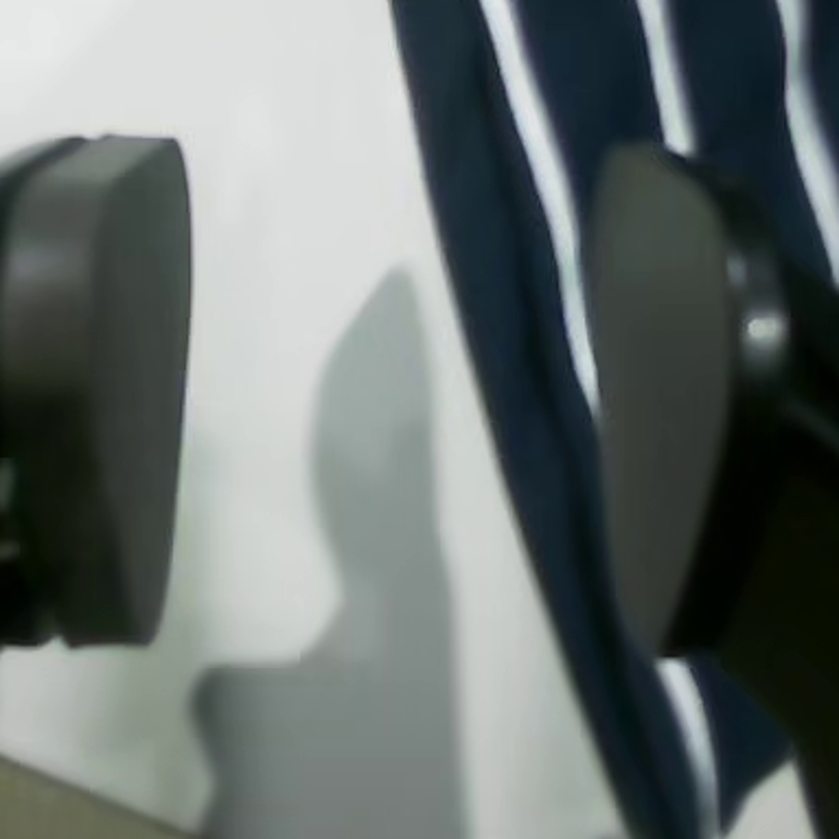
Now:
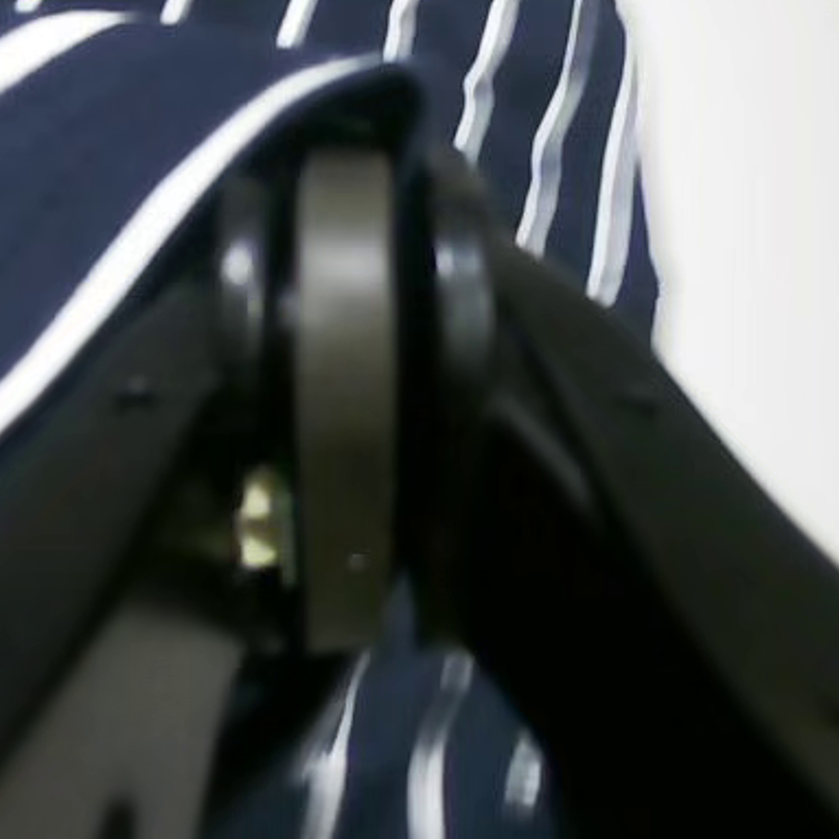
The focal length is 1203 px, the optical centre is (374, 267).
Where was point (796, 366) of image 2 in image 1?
out of view
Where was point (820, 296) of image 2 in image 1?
out of view
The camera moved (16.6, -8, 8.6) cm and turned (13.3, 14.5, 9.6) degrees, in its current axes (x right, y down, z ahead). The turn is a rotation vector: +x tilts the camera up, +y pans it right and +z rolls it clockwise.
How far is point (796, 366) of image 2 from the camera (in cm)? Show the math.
In image 1: out of view, so can't triangulate
Estimated depth ≈ 41.4 cm
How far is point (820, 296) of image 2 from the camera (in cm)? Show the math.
In image 1: out of view, so can't triangulate
Estimated depth ≈ 43.8 cm
